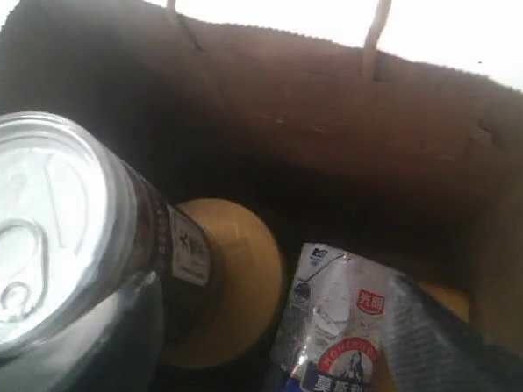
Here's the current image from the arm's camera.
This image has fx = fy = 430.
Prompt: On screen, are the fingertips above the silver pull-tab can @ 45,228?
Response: no

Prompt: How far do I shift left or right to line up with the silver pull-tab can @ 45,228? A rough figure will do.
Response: 0.06 metres to the left

